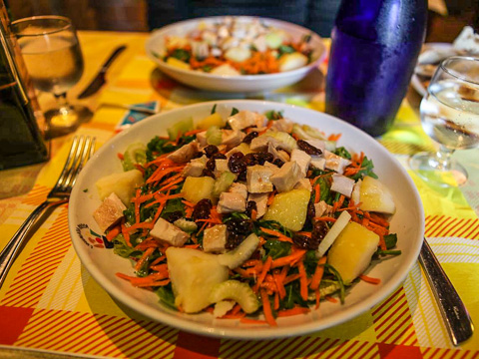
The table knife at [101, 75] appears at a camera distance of six hundred five millimetres.
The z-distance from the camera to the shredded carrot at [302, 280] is three hundred eight millimetres.
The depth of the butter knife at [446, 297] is three hundred twelve millimetres.
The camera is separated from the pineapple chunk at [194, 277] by two hundred eighty-nine millimetres.
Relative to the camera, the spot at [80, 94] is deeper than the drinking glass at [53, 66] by ninety-one millimetres.
